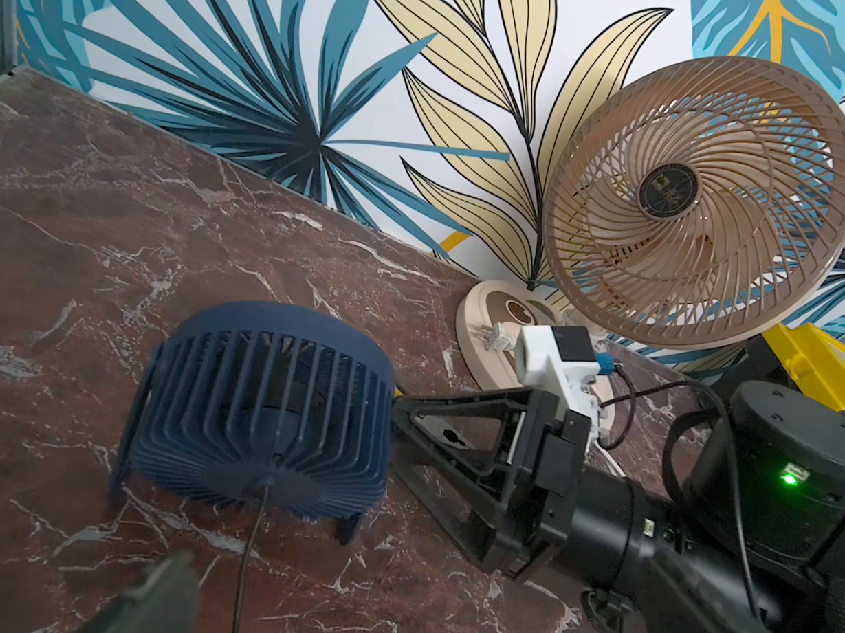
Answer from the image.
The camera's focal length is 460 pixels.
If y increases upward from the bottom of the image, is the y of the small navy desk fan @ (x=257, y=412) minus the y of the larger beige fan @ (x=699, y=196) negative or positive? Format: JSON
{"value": "negative"}
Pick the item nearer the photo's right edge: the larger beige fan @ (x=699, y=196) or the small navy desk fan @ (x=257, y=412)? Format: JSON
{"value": "the larger beige fan"}
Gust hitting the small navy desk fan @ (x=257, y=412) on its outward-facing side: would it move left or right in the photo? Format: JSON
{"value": "right"}
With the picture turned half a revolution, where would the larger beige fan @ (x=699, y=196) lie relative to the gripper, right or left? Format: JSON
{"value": "left"}
